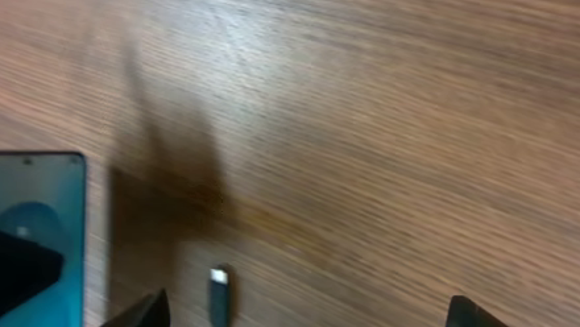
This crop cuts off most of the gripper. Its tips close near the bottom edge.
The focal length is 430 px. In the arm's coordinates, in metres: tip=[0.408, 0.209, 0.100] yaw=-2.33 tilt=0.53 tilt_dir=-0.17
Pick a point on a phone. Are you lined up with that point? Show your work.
Phone: pixel (11, 189)
Where the gripper would land: (381, 235)
Gap right in the image ≈ -0.171 m
Gap up in the image ≈ 0.020 m
Image right, in the arm's axes = (cos(yaw), sin(yaw)) = (cos(-2.33), sin(-2.33)) = (-0.688, -0.725)
Image up, in the arm's axes = (-sin(yaw), cos(yaw)) = (0.725, -0.688)
Move = gap right × image right + gap up × image up = -0.171 × (-0.688, -0.725) + 0.020 × (0.725, -0.688) = (0.132, 0.110) m
Target = tip + move = (0.408, 0.209) + (0.132, 0.110) = (0.540, 0.319) m
Distance to move = √(0.132² + 0.110²) = 0.172 m
Lined up (within 0.02 m)? 0.172 ≥ 0.02, so no
